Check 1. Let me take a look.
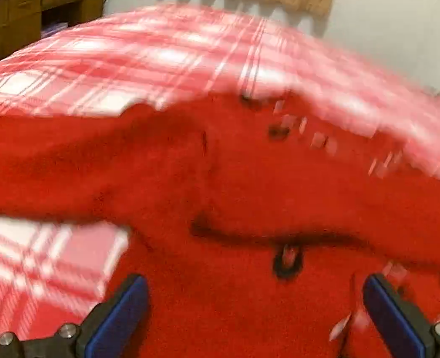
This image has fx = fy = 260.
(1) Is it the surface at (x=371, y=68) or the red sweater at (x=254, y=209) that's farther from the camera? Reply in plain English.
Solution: Between the surface at (x=371, y=68) and the red sweater at (x=254, y=209), the more distant from the lens is the surface at (x=371, y=68).
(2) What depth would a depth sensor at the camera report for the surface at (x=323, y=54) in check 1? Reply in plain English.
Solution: From the lens, the surface at (x=323, y=54) in check 1 is about 69.8 centimeters away.
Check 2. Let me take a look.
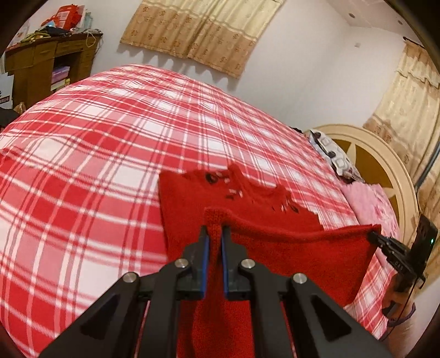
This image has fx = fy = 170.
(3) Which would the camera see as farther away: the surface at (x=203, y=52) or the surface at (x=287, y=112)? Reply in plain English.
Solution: Checking the surface at (x=203, y=52) against the surface at (x=287, y=112), the farther from the camera turns out to be the surface at (x=287, y=112).
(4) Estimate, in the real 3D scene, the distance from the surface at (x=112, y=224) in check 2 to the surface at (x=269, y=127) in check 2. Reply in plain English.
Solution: The 3D distance between the surface at (x=112, y=224) in check 2 and the surface at (x=269, y=127) in check 2 comes to 91.8 centimeters.
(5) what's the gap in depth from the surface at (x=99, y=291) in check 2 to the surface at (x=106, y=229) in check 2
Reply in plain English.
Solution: Behind the surface at (x=99, y=291) in check 2, at a greater camera distance, sits the surface at (x=106, y=229) in check 2, by 5.0 centimeters.
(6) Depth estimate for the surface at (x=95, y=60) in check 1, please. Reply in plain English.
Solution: The scene depth at the surface at (x=95, y=60) in check 1 is 32.0 centimeters.
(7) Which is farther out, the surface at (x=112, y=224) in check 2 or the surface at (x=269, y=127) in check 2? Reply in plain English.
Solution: Of the two, the surface at (x=112, y=224) in check 2 and the surface at (x=269, y=127) in check 2, the farther is the surface at (x=269, y=127) in check 2.
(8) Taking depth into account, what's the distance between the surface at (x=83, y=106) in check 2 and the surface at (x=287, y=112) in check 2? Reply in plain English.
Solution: The distance from the surface at (x=83, y=106) in check 2 to the surface at (x=287, y=112) in check 2 is 234.7 centimeters.
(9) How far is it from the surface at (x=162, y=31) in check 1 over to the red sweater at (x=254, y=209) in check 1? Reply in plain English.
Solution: The vector from the surface at (x=162, y=31) in check 1 to the red sweater at (x=254, y=209) in check 1 has a length of 50.7 centimeters.
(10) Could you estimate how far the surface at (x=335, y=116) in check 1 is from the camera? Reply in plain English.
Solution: Relative to the camera, the surface at (x=335, y=116) in check 1 sits at a depth of 32.1 centimeters.
